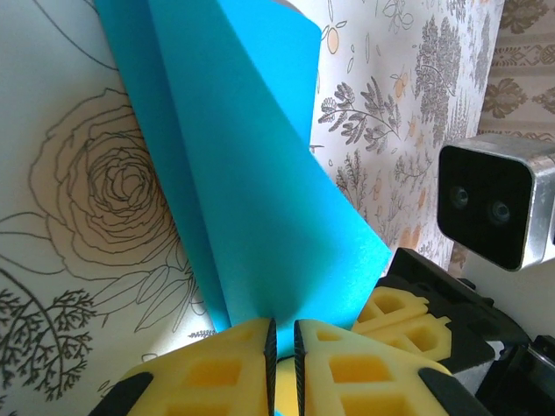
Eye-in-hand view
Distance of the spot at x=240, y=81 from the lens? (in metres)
~0.061 m
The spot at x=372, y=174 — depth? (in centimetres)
~19.5 cm
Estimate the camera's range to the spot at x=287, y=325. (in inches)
~3.7 in
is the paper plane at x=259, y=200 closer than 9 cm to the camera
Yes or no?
yes
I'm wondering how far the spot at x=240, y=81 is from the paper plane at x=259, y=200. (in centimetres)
~2.3 cm
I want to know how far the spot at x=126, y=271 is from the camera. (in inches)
~3.1 in
